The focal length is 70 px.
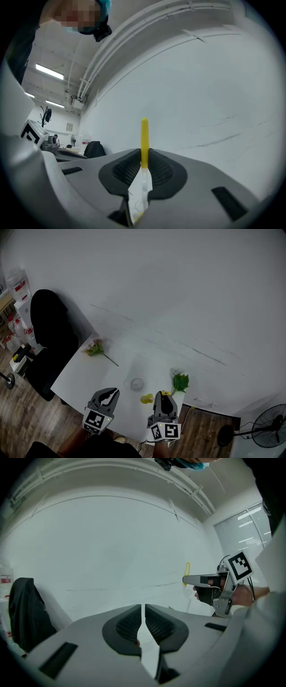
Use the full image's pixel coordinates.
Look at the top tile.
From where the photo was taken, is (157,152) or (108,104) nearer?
(157,152)

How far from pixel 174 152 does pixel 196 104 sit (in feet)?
1.189

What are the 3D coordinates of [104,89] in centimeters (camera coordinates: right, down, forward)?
(-104.2, -65.7, 155.6)

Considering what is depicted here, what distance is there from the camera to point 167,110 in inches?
19.85

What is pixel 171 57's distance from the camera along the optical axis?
0.607 m

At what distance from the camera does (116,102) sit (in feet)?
3.240

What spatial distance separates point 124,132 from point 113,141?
0.274m

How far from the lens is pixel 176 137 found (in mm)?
420

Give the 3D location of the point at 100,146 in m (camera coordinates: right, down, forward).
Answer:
(-0.602, 0.450, 0.800)

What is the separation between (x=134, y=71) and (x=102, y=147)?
1.265 meters

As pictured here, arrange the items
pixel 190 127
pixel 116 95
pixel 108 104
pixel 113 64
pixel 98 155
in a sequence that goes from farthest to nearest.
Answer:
pixel 113 64, pixel 108 104, pixel 116 95, pixel 98 155, pixel 190 127

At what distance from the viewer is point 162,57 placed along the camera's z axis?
0.689 meters

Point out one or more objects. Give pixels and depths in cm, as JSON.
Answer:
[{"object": "yellow brush", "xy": [144, 139], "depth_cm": 10.4}]

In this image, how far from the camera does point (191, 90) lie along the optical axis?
1.409 feet

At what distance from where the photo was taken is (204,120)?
340 millimetres

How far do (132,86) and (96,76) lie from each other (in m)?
2.423

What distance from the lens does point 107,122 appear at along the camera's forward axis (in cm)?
100.8

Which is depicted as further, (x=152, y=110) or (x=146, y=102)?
(x=146, y=102)
